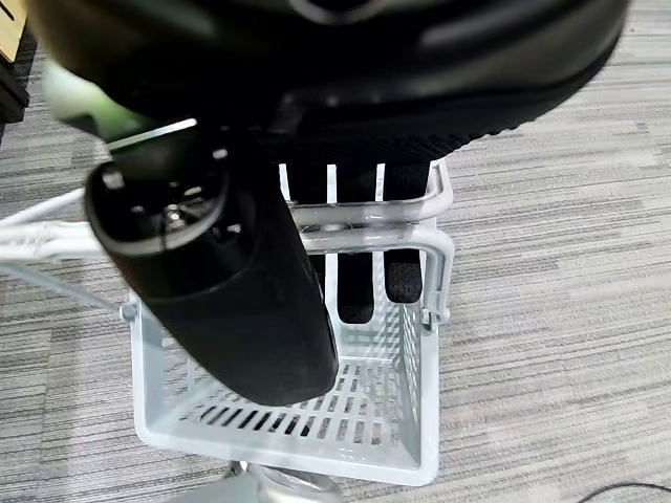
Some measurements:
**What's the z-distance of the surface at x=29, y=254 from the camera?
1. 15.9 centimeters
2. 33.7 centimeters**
1

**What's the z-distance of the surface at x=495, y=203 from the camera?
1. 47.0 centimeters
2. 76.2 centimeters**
2

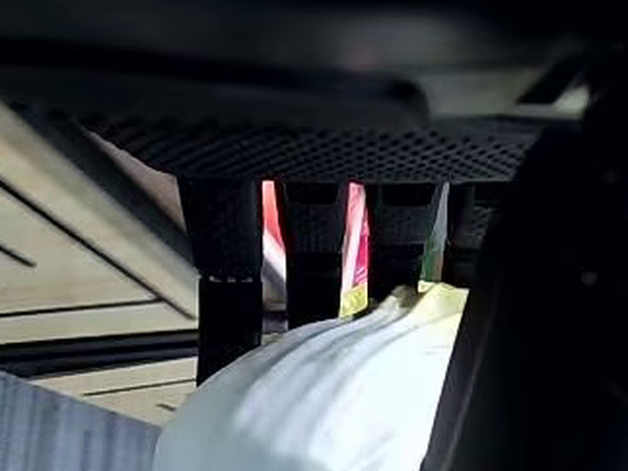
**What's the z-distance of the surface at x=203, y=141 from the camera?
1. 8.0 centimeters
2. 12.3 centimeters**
1

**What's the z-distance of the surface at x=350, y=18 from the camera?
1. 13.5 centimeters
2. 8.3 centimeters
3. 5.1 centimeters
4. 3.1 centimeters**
3

